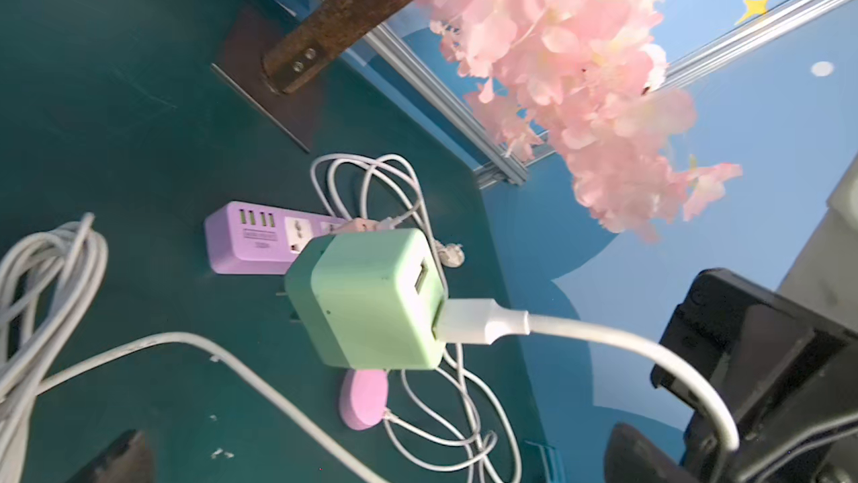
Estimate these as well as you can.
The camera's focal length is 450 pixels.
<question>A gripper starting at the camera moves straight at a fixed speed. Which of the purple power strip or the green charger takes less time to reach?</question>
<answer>The green charger</answer>
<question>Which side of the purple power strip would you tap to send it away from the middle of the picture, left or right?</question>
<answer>Right</answer>
